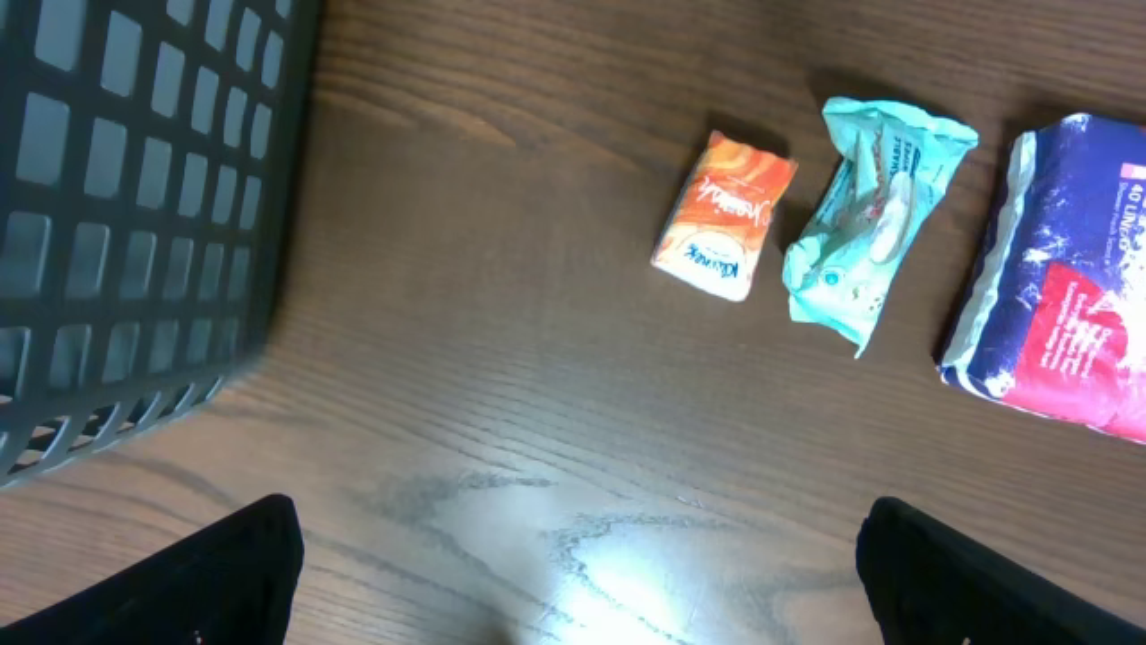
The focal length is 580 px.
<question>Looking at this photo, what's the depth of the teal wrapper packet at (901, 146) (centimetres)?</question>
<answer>Roughly 27.1 centimetres from the viewpoint.</answer>
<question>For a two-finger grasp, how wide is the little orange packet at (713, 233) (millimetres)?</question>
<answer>I'd say 45 millimetres.</answer>
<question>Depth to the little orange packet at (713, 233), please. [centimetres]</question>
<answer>Estimated at 28.5 centimetres.</answer>
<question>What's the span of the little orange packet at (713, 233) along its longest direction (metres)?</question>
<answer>About 0.073 metres, I think.</answer>
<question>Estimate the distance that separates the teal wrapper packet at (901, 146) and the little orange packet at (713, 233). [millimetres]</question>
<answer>It's about 95 millimetres.</answer>
